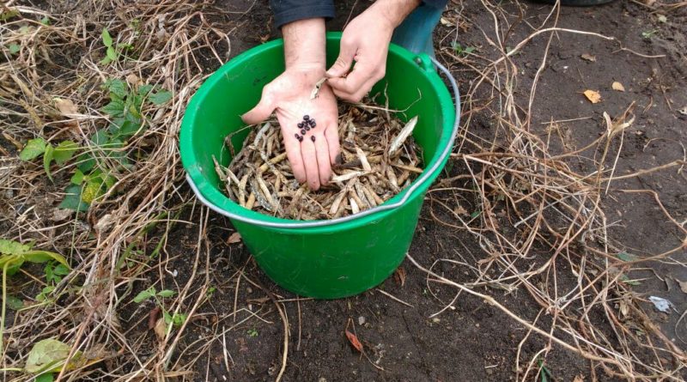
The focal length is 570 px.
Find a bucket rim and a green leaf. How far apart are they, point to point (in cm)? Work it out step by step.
Bucket rim: at (352, 220), depth ≈ 65.1 cm
Green leaf: at (49, 356), depth ≈ 76.3 cm
Offset in the image plane ≈ 44.3 cm
Depth offset = 76.3 - 65.1 = 11.2 cm
Total distance = √(offset in the image plane² + depth offset²) = √(44.3² + 11.2²) = 45.7 cm
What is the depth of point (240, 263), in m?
0.895
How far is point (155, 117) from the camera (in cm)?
98.7
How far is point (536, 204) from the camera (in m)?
0.943
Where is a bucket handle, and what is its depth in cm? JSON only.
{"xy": [359, 214], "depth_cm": 63.8}
